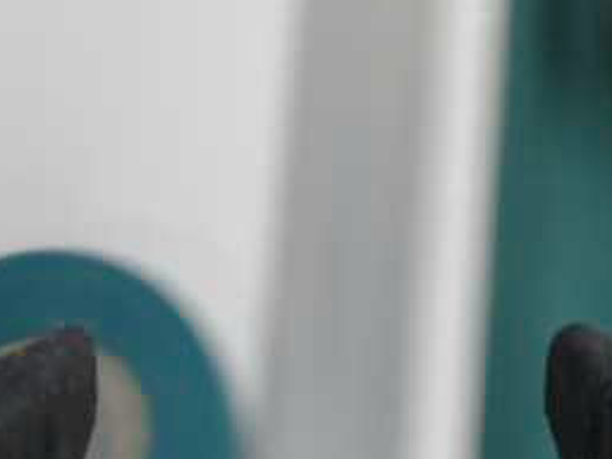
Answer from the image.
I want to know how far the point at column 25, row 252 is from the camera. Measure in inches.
11.1
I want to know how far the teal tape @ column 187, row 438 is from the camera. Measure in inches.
10.6
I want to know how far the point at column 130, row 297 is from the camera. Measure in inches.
10.9
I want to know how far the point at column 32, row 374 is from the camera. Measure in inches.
5.7
